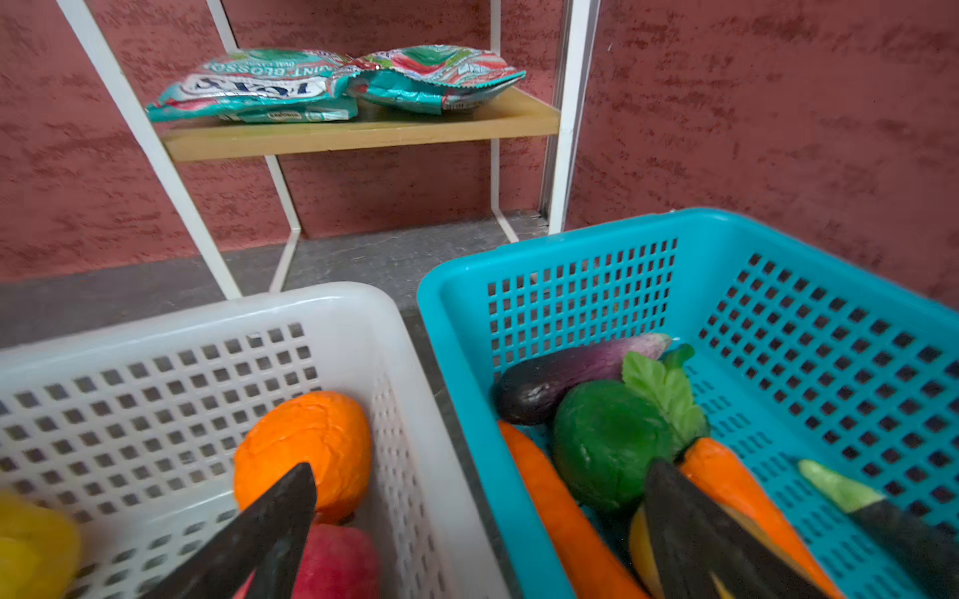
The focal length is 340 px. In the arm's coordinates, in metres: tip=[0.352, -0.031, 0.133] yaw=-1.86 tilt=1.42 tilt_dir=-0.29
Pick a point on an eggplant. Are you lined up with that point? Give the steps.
Eggplant: pixel (531, 390)
Going straight down, the gripper lands at: (472, 510)
Offset right in the picture ≈ 0.037 m
Offset up in the picture ≈ 0.097 m
Picture right, in the arm's axes = (cos(yaw), sin(yaw)) = (cos(-1.86), sin(-1.86)) = (-0.285, -0.958)
Picture up, in the arm's axes = (-sin(yaw), cos(yaw)) = (0.958, -0.285)
Move = offset right * picture right + offset up * picture up = 0.037 * (-0.285, -0.958) + 0.097 * (0.958, -0.285) = (0.082, -0.063) m
Target = tip + move = (0.352, -0.031) + (0.082, -0.063) = (0.434, -0.094) m
Length of the move = sqrt(0.082^2 + (-0.063)^2) = 0.103 m
Lined up (within 0.02 m)? 0.103 >= 0.02, so no
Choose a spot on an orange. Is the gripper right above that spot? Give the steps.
Orange: pixel (317, 429)
Going straight down, the gripper lands at: (472, 510)
Offset right in the picture ≈ -0.079 m
Offset up in the picture ≈ 0.055 m
Picture right, in the arm's axes = (cos(yaw), sin(yaw)) = (cos(-1.86), sin(-1.86)) = (-0.285, -0.958)
Picture up, in the arm's axes = (-sin(yaw), cos(yaw)) = (0.958, -0.285)
Move = offset right * picture right + offset up * picture up = -0.079 * (-0.285, -0.958) + 0.055 * (0.958, -0.285) = (0.075, 0.060) m
Target = tip + move = (0.352, -0.031) + (0.075, 0.060) = (0.427, 0.029) m
Length of the move = sqrt(0.075^2 + 0.060^2) = 0.096 m
Lined up (within 0.02 m)? 0.096 >= 0.02, so no
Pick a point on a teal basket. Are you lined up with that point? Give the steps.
Teal basket: pixel (824, 367)
Going straight down, the gripper lands at: (472, 510)
Offset right in the picture ≈ 0.224 m
Offset up in the picture ≈ 0.098 m
Picture right, in the arm's axes = (cos(yaw), sin(yaw)) = (cos(-1.86), sin(-1.86)) = (-0.285, -0.958)
Picture up, in the arm's axes = (-sin(yaw), cos(yaw)) = (0.958, -0.285)
Move = offset right * picture right + offset up * picture up = 0.224 * (-0.285, -0.958) + 0.098 * (0.958, -0.285) = (0.030, -0.243) m
Target = tip + move = (0.352, -0.031) + (0.030, -0.243) = (0.382, -0.274) m
Length of the move = sqrt(0.030^2 + (-0.243)^2) = 0.245 m
Lined up (within 0.02 m)? 0.245 >= 0.02, so no
